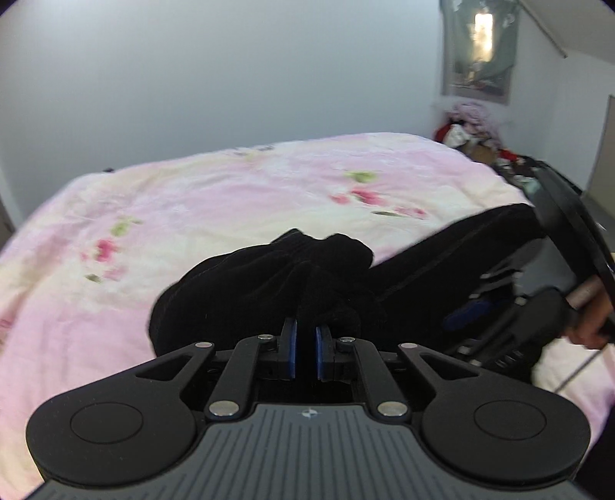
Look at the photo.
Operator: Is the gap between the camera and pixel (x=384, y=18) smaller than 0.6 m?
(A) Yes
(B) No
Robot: (B)
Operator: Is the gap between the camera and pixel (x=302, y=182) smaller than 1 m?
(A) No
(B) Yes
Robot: (B)
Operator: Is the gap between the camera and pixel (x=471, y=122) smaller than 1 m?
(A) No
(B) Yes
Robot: (A)
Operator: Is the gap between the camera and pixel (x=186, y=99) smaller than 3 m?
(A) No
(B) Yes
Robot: (B)
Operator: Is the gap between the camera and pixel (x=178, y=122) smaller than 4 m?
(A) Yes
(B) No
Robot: (A)
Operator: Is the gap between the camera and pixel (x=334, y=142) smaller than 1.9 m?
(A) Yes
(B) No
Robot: (A)
